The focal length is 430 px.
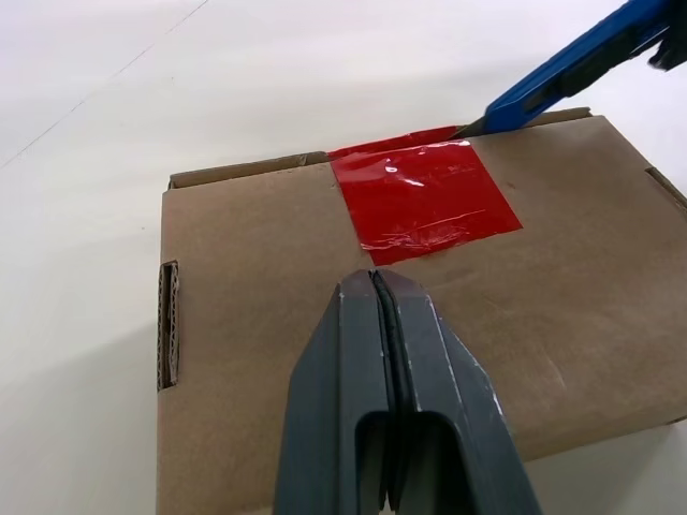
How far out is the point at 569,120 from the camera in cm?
14.6

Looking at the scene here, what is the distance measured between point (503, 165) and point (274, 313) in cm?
8.4

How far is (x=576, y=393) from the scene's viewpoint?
3.61 inches

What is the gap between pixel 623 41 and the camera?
0.14 meters

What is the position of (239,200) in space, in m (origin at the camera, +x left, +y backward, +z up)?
(0.030, -0.124, 0.017)

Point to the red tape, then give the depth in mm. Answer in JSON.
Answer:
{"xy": [425, 199], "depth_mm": 124}

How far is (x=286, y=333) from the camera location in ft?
0.32

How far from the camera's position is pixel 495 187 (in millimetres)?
126

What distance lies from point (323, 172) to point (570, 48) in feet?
0.30

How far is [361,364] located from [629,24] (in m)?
0.14

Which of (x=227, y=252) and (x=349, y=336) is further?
(x=227, y=252)

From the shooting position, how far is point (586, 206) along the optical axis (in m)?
0.12

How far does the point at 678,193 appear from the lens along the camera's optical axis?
12.6cm

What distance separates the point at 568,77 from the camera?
0.14 m

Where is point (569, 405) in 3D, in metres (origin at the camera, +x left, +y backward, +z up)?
(-0.049, -0.091, -0.032)

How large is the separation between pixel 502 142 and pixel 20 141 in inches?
10.96

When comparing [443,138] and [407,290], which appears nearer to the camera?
[407,290]

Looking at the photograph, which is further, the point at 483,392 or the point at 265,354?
the point at 265,354
